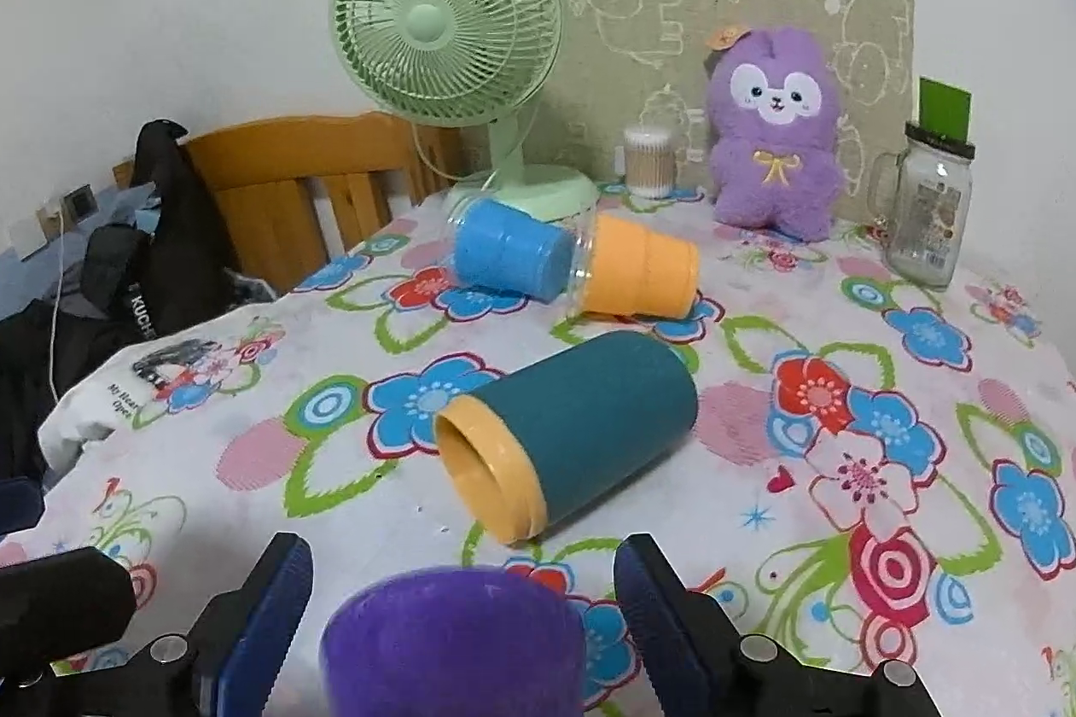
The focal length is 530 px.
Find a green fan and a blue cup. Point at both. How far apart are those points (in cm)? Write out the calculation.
Green fan: at (444, 1), depth ≈ 33.8 cm
Blue cup: at (501, 247), depth ≈ 35.3 cm
Offset across the image ≈ 22.7 cm
Depth offset = 35.3 - 33.8 = 1.5 cm
Distance = sqrt(offset across the image^2 + depth offset^2) = sqrt(22.7^2 + 1.5^2) = 22.7 cm
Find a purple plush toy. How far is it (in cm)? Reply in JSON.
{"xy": [771, 94], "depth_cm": 36.1}
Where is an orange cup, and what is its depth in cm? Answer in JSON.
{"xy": [629, 267], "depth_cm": 30.2}
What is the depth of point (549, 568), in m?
0.207
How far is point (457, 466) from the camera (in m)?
0.244
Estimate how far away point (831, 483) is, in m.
0.208
